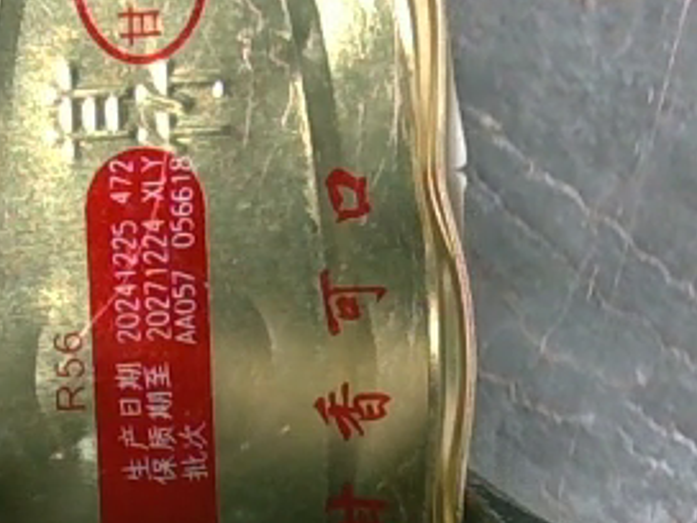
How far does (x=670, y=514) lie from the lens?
16.1 cm

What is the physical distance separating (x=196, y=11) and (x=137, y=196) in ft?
0.070

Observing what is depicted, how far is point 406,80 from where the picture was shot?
0.115m

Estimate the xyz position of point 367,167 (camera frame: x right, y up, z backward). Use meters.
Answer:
(0.002, 0.010, -0.114)

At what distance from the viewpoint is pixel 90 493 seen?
0.110m

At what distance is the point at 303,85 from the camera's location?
0.374 feet

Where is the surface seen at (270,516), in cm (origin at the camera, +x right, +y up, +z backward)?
(-0.9, -2.9, -11.2)

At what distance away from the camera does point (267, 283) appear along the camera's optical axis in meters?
0.113

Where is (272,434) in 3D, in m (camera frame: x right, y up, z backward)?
(-0.009, -0.020, -0.113)

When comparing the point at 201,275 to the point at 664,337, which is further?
the point at 664,337

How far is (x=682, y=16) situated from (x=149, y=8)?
8.6 centimetres

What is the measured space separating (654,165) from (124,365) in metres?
0.090

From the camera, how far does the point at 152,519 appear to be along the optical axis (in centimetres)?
11.0

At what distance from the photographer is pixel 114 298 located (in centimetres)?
11.1

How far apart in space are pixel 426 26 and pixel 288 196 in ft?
0.078

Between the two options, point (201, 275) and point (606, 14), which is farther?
point (606, 14)

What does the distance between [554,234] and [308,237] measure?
0.057 m

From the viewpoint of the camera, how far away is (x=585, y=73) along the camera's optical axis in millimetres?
160

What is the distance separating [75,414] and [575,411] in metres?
0.082

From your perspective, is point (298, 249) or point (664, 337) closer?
point (298, 249)

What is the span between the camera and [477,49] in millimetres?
158
